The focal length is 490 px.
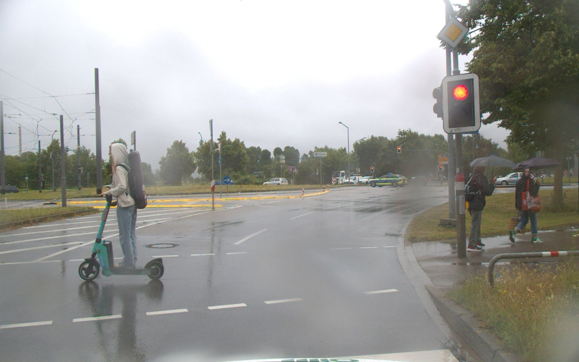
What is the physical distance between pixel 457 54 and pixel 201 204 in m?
15.5

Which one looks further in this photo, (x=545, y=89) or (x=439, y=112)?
(x=545, y=89)

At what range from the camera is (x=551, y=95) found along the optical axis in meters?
15.5

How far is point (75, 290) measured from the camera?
6.62m

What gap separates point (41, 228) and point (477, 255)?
11546 mm

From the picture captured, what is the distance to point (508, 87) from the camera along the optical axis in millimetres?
16505

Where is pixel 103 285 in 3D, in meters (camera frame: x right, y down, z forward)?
(-2.69, 1.44, 6.88)

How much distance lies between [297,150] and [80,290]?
3953 centimetres

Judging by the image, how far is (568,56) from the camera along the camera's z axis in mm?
16817

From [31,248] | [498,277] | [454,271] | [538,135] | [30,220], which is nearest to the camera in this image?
[498,277]

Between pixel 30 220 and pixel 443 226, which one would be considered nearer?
pixel 443 226

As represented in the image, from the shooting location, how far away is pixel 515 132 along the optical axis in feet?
81.7

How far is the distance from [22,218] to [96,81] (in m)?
22.4

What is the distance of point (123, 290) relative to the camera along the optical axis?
692cm

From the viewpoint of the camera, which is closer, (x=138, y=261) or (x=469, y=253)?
(x=138, y=261)

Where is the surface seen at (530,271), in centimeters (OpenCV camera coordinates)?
(289, 109, 594)

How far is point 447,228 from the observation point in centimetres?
1268

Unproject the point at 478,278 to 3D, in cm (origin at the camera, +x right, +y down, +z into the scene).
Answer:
(222, 115, 586)

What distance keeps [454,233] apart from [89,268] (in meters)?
8.26

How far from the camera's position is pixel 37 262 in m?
8.42

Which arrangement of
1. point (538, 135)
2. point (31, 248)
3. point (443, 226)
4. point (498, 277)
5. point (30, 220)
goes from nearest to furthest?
point (498, 277), point (31, 248), point (443, 226), point (30, 220), point (538, 135)

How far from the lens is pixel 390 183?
57838mm

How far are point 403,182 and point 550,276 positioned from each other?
5205 centimetres
